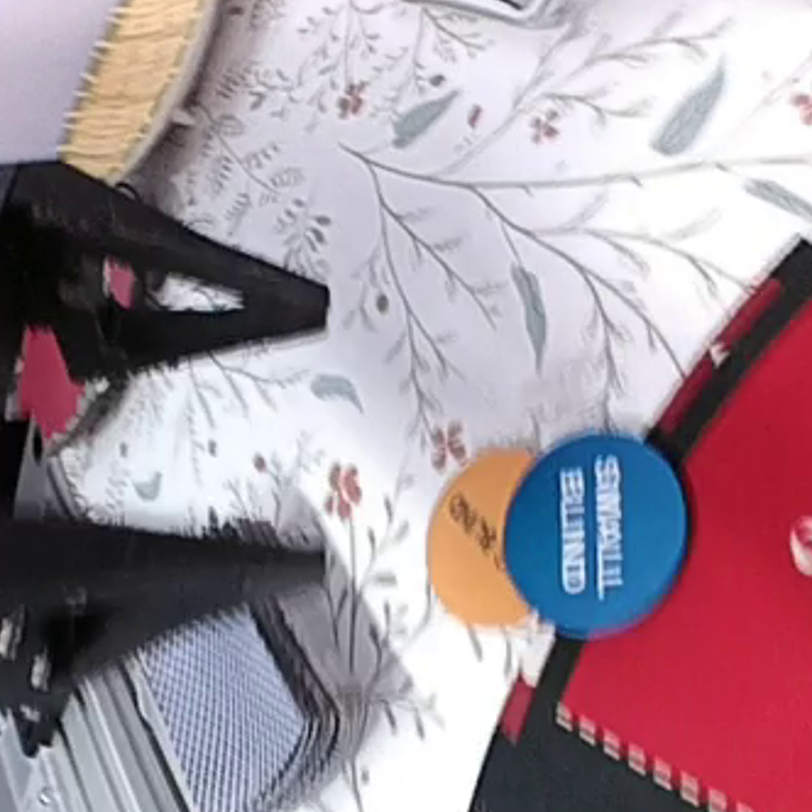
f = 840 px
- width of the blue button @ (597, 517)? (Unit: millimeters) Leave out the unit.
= 47
